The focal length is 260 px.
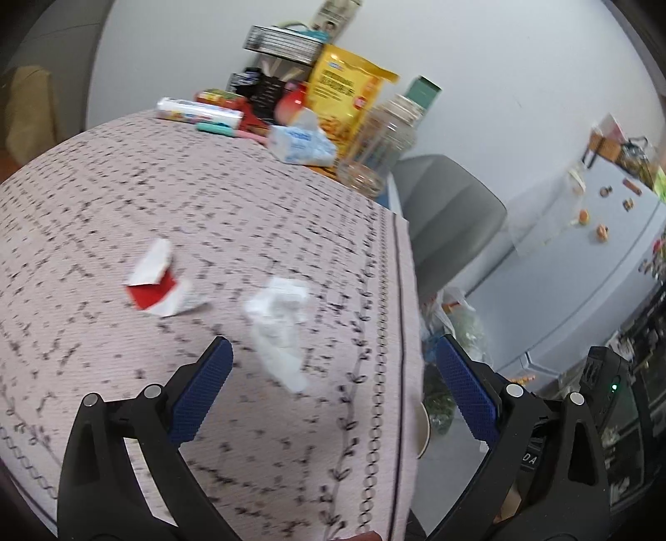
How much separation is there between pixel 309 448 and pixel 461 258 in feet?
2.00

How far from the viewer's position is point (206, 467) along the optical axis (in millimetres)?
116

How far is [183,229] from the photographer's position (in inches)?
9.72

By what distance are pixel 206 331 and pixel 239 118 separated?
0.47 metres

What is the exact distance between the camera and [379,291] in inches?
13.02

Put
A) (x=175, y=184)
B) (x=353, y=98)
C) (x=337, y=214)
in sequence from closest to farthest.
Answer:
(x=175, y=184)
(x=337, y=214)
(x=353, y=98)

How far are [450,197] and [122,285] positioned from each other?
878mm

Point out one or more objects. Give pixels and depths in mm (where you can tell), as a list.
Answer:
- patterned tablecloth (207, 217): 278 mm
- fridge (583, 266)
- tissue pack (300, 143): 450 mm
- torn red-and-white wrapper (160, 283): 179 mm
- clear jar (374, 150)
- crumpled white tissue (279, 320): 193 mm

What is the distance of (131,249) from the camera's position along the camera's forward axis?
19.6cm

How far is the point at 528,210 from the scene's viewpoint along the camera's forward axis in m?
0.86

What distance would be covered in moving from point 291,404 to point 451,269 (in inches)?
23.25

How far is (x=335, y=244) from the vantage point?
357 millimetres

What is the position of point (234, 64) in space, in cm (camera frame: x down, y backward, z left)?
(-80.5, -72.4, 38.7)

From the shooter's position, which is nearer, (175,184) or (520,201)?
(175,184)

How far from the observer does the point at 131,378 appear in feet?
0.42

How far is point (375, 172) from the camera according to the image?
50.7cm

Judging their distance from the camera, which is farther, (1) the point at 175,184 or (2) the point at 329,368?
(1) the point at 175,184

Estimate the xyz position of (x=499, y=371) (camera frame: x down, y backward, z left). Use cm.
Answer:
(43.0, -82.9, -69.0)
